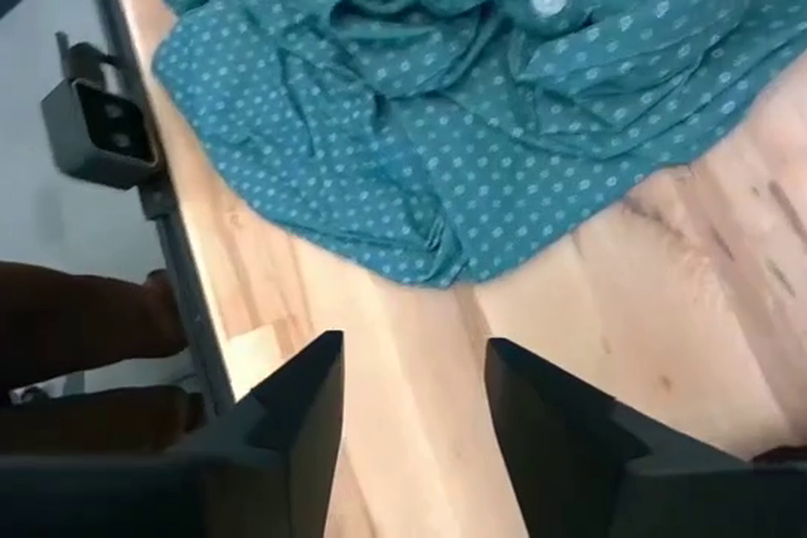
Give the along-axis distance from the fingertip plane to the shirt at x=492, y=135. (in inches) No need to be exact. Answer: Roughly 5in.
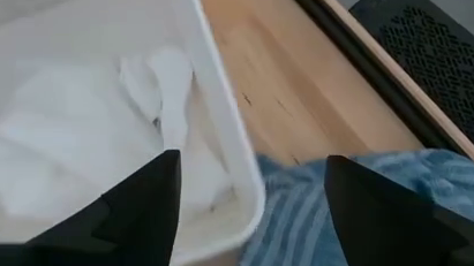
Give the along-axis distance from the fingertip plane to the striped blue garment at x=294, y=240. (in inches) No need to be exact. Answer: Roughly 6in.
